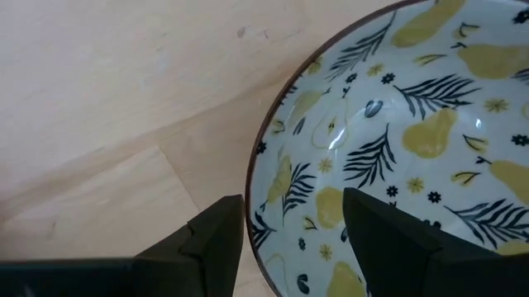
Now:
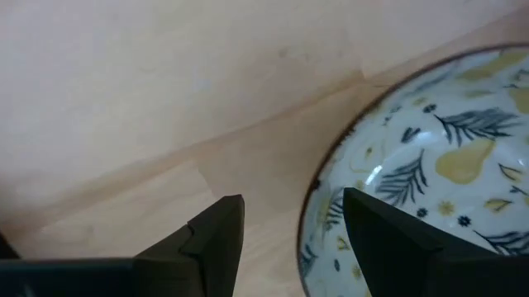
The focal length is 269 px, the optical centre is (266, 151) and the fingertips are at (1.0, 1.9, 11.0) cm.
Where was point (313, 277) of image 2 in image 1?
[268, 250]
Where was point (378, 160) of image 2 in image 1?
[341, 136]
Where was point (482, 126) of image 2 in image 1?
[442, 95]
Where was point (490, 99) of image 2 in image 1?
[442, 63]
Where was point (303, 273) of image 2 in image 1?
[256, 245]
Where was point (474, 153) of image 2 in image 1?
[438, 125]
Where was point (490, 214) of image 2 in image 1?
[459, 188]
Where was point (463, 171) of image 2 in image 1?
[429, 144]
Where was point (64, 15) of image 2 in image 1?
out of view
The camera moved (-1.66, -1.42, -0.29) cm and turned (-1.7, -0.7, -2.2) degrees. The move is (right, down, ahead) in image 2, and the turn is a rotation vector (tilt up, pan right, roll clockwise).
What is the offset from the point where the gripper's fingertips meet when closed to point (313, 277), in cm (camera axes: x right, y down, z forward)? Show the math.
Match in image 1: (268, 250)
Lens distortion: small
With the camera's turn undone = (268, 250) rotated by (1.7, 0.7, 2.2) degrees = (268, 241)
Shift in x = 268 - 313 = -45 px
Pixels from centre = 268 - 266 = 2 px
Depth = (focal length * move right - pixels from centre * move ahead) / shift = (269 * (-1.66) - 2 * (-0.29)) / (-45) = (-446.54 - (-0.58)) / (-45) = -445.96 / (-45) = 9.9 cm
Right of the camera = (x - centre x) * depth / focal length = (313 - 266) * 9.9 / 269 = 1.7 cm
Down from the camera = (y - centre y) * depth / focal length = (277 - 151) * 9.9 / 269 = 4.6 cm
From the fingertips = (right, down, depth) - fingertips = (1.7, 4.6, 9.9) - (1.0, 1.9, 11.0) = (0.7, 2.7, -1.1) cm
If I closed now, would that point be between the fingertips? no
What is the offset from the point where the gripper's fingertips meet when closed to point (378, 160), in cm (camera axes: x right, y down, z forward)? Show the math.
Match in image 1: (341, 136)
Lens distortion: small
With the camera's turn undone = (341, 136) rotated by (1.7, 0.7, 2.2) degrees = (345, 131)
Shift in x = 345 - 378 = -33 px
Pixels from centre = 345 - 266 = 79 px
Depth = (focal length * move right - pixels from centre * move ahead) / shift = (269 * (-1.66) - 79 * (-0.29)) / (-33) = (-446.54 - (-22.91)) / (-33) = -423.63 / (-33) = 12.8 cm
Right of the camera = (x - centre x) * depth / focal length = (378 - 266) * 12.8 / 269 = 5.3 cm
Down from the camera = (y - centre y) * depth / focal length = (160 - 151) * 12.8 / 269 = 0.4 cm
From the fingertips = (right, down, depth) - fingertips = (5.3, 0.4, 12.8) - (1.0, 1.9, 11.0) = (4.3, -1.5, 1.8) cm
If I closed now, would that point be between the fingertips? no
